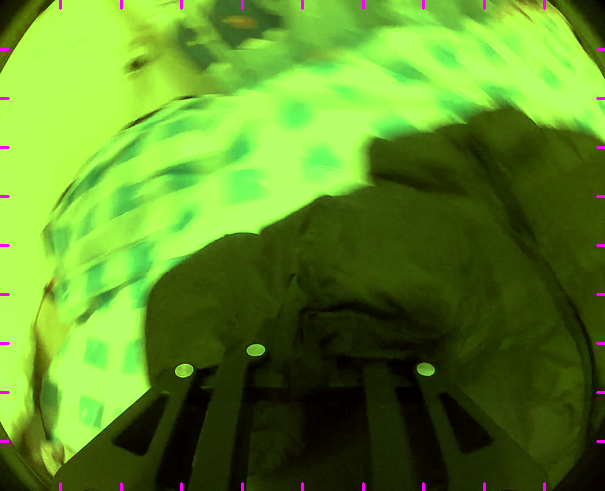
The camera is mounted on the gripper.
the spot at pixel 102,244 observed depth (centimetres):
30
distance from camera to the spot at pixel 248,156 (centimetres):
36
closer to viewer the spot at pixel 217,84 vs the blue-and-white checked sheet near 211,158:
blue-and-white checked sheet near 211,158
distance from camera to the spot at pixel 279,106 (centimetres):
35
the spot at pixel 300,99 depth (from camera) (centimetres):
34
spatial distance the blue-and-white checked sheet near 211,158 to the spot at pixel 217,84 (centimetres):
37
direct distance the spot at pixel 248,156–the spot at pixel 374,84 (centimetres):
24
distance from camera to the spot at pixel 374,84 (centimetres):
30
